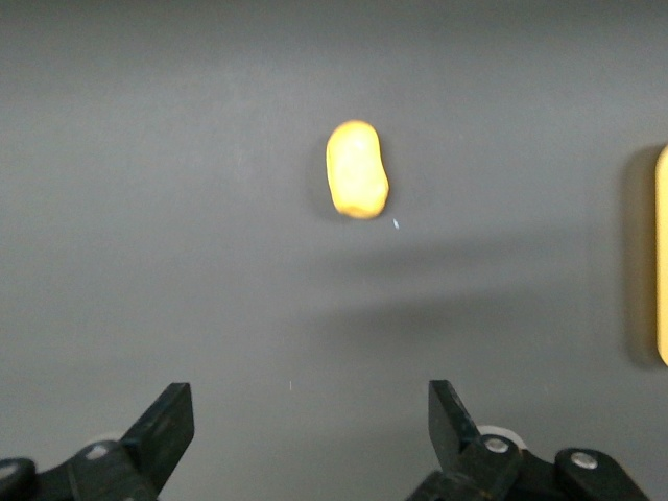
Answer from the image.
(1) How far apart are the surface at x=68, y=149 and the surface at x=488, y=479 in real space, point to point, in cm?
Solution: 48.7 cm
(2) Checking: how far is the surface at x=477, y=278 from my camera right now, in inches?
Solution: 18.0 in
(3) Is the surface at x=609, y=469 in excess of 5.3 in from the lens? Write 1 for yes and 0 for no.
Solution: 0
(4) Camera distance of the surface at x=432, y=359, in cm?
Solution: 47.3 cm
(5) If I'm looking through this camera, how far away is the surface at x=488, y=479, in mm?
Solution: 92 mm
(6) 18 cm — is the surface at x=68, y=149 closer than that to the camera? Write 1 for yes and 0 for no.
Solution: 0
